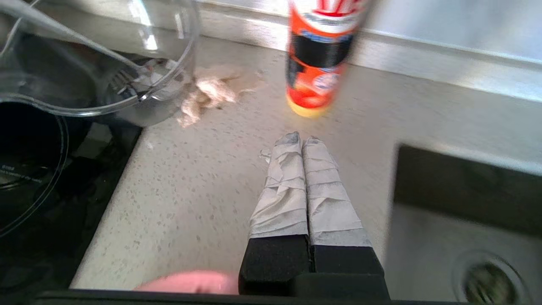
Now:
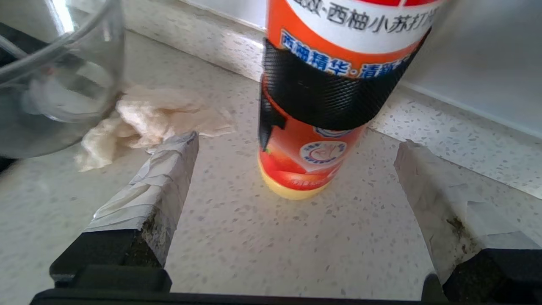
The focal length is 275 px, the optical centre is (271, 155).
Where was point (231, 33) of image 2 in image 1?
[250, 19]
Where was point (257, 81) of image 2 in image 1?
[271, 48]
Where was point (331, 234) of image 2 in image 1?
[338, 132]
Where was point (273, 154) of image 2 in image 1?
[298, 89]
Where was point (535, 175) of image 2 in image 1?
[457, 72]
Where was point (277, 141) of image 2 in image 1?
[301, 80]
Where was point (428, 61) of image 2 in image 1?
[379, 14]
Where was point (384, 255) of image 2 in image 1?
[371, 137]
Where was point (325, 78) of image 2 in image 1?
[322, 45]
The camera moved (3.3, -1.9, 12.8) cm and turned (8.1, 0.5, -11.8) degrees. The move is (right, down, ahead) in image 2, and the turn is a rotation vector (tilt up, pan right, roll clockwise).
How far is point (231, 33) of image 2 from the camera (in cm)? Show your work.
Match in image 1: (250, 19)
Lens distortion: small
Without the rotation = (250, 19) rotated by (-8.1, -0.5, 11.8) degrees = (272, 63)
Disparity in x = 272 − 231 = 41 px
Pixels from centre = 272 − 271 = 1 px
Depth = (focal length × move right − pixels from centre × move ahead) / disparity = (275 × 3.3 − 1 × 12.8) / 41 = (907.5 − 12.8) / 41 = 894.7 / 41 = 21.8 cm
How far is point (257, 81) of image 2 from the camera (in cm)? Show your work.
Match in image 1: (271, 48)
Lens distortion: small
Without the rotation = (271, 48) rotated by (-8.1, -0.5, 11.8) degrees = (286, 92)
Disparity in x = 286 − 257 = 29 px
Pixels from centre = 286 − 271 = 15 px
Depth = (focal length × move right − pixels from centre × move ahead) / disparity = (275 × 3.3 − 15 × 12.8) / 29 = (907.5 − 192) / 29 = 715.5 / 29 = 24.7 cm
